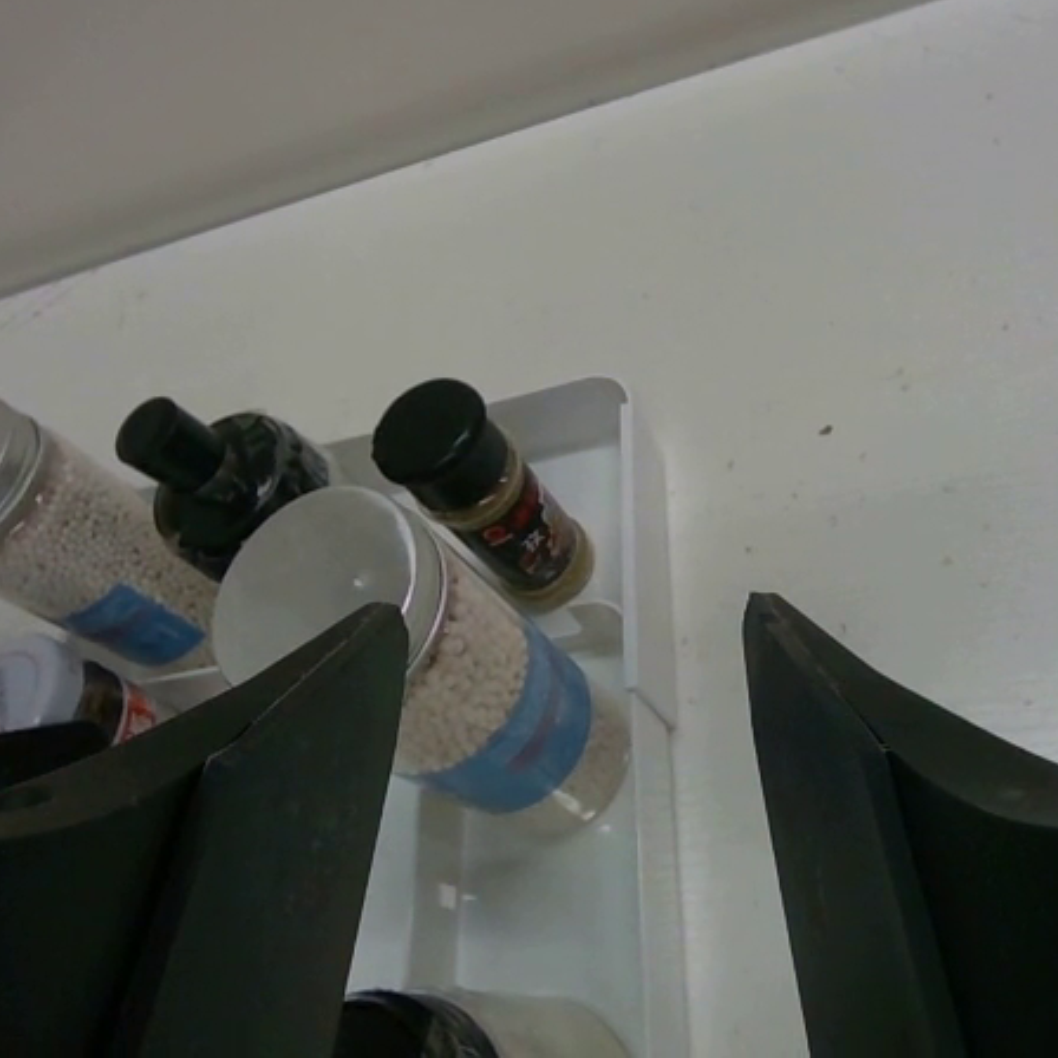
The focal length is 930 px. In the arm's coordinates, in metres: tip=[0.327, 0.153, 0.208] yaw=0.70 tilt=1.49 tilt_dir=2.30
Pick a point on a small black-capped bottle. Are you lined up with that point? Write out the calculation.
Small black-capped bottle: at (478, 480)
Where the gripper would land if lowered straight down: (805, 878)
Error right in the picture ≈ -0.074 m
Error up in the picture ≈ 0.112 m
Picture right, in the arm's axes = (cos(yaw), sin(yaw)) = (cos(0.70), sin(0.70)) = (0.765, 0.644)
Picture up, in the arm's axes = (-sin(yaw), cos(yaw)) = (-0.644, 0.765)
Move = error right × picture right + error up × picture up = -0.074 × (0.765, 0.644) + 0.112 × (-0.644, 0.765) = (-0.129, 0.038) m
New position = tip + move = (0.327, 0.153) + (-0.129, 0.038) = (0.198, 0.191) m
Distance to move = √((-0.129)² + 0.038²) = 0.134 m
Lined up (within 0.02 m)? 0.134 ≥ 0.02, so no
